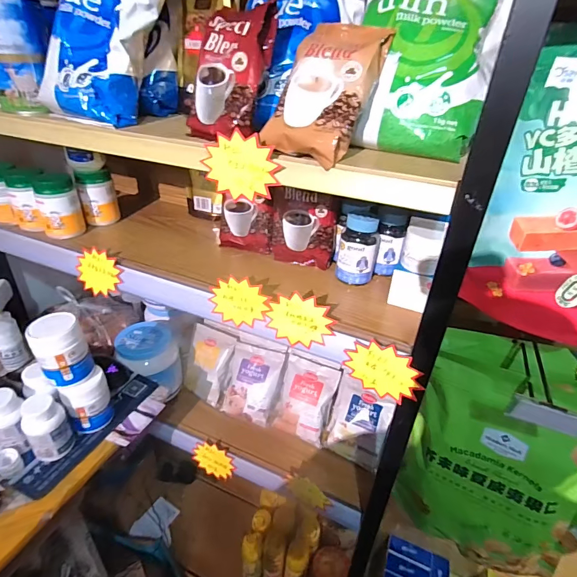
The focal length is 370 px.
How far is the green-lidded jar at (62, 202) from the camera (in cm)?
69.9
